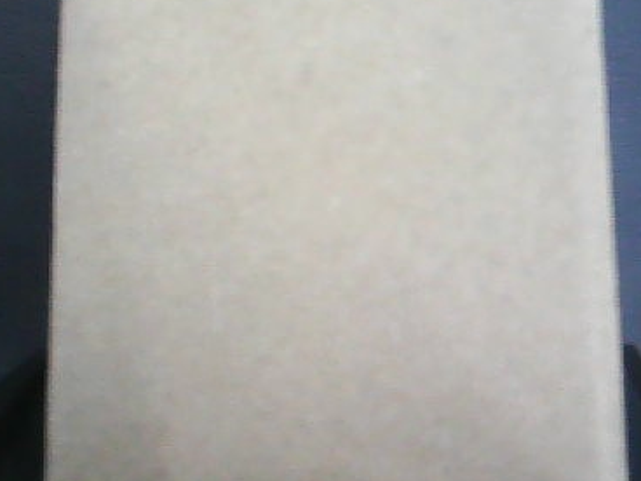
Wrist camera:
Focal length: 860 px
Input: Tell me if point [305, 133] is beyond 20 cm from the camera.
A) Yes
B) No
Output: B
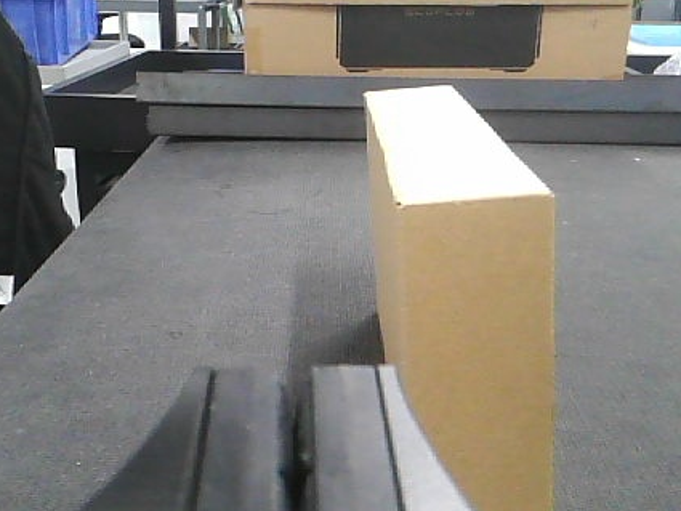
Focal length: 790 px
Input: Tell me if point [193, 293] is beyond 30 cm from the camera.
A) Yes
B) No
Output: A
